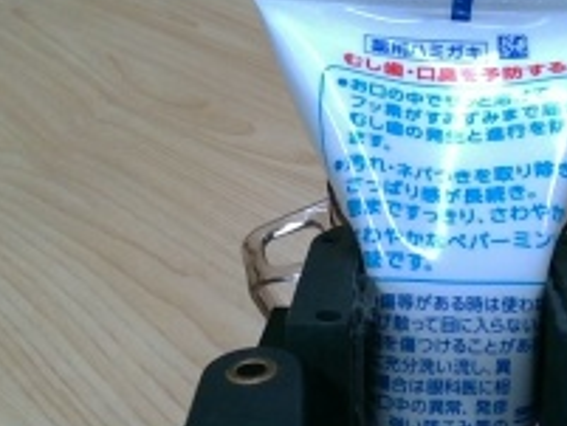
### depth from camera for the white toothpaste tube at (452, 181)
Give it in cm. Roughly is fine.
about 8 centimetres

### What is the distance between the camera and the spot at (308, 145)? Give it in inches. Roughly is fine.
about 14 inches

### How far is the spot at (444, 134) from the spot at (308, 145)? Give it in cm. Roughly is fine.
about 27 centimetres

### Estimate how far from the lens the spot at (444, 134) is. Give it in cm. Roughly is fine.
about 8 centimetres

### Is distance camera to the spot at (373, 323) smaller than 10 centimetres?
yes

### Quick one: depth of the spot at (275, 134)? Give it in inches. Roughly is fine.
about 14 inches

